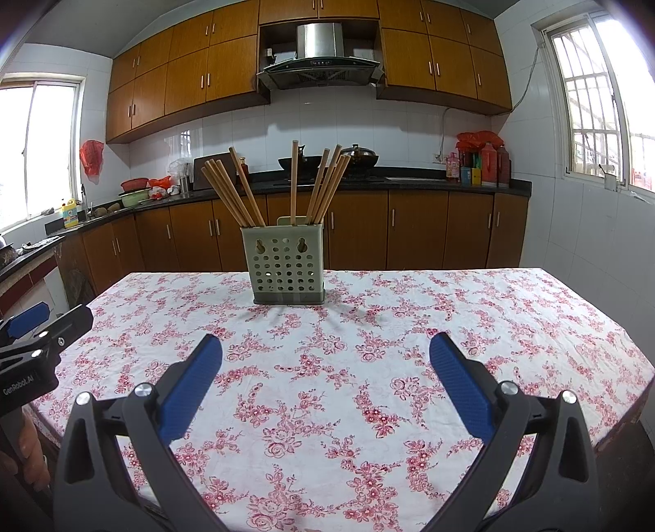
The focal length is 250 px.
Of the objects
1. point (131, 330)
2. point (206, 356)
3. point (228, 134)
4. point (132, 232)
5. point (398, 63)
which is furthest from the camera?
point (228, 134)

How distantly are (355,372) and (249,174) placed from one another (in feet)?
6.625

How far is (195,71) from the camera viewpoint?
1.298 m

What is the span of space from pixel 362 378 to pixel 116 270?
6.202ft

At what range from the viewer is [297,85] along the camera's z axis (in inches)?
64.70

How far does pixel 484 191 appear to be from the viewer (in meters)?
1.427

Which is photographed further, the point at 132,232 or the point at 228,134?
the point at 228,134

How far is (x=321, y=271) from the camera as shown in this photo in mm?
418

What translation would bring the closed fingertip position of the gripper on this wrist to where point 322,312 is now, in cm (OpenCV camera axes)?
(-0.8, 3.9, 28.2)

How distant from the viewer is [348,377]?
276mm

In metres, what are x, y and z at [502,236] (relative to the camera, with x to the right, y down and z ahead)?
(1.311, -0.225, 1.526)

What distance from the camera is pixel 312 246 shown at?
1.299 ft

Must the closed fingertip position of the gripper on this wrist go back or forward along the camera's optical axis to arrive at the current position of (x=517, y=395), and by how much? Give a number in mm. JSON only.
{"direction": "back", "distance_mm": 71}

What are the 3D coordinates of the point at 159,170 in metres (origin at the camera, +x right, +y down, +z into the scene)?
(-1.642, -0.951, 1.946)

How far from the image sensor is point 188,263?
1672 millimetres

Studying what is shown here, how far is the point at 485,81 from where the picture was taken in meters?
1.268

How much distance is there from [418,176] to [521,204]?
90.8 cm

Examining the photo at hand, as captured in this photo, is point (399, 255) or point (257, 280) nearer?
point (257, 280)

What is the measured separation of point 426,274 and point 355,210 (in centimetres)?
104.1

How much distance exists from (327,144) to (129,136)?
190.8 cm

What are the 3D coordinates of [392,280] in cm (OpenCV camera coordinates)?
(13.9, 2.9, 51.5)

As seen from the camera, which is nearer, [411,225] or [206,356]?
[206,356]

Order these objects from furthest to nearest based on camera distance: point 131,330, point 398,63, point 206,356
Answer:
point 398,63 > point 131,330 > point 206,356

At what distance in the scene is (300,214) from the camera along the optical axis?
152.9cm

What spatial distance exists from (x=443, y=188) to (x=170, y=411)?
5.545 feet

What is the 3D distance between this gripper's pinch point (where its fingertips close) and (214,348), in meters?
0.059

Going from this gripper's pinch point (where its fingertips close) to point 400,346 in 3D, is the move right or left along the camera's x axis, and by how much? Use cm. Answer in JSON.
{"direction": "right", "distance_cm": 10.1}
